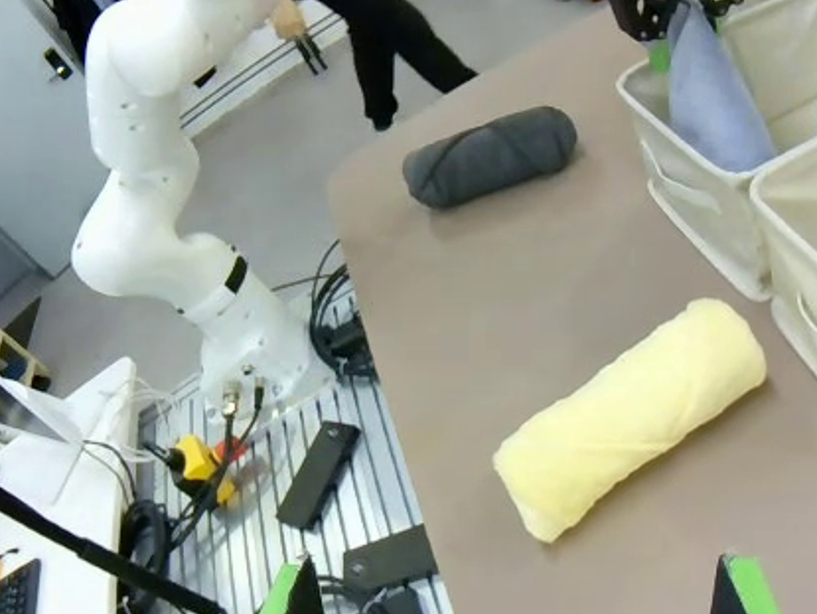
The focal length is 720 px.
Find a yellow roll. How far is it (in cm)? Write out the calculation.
Pixel: (701, 360)
Endpoints: (514, 501), (746, 324)
Apparent span = √((746 − 514)² + (501 − 324)²) = 292 px
Physical span ≈ 21.8 cm
Depth = focal length × physical span ÷ apparent span = 720 × 21.8 ÷ 292 = 53.8 cm
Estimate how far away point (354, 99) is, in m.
3.338
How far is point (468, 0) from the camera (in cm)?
354.5
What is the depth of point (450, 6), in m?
3.598
